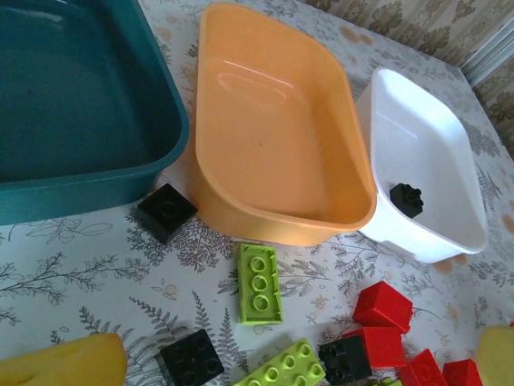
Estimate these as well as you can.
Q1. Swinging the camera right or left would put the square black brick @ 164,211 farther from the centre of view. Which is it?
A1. right

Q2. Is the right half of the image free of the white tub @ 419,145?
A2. no

